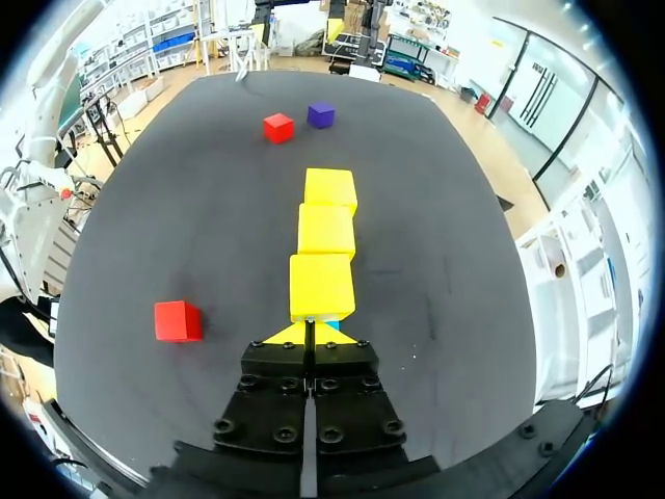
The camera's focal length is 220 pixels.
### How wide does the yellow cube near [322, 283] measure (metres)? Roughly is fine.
0.03

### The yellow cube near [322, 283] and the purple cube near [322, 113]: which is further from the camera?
purple cube

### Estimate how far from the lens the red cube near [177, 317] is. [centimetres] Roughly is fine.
13

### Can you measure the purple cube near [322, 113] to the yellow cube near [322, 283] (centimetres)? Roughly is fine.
28

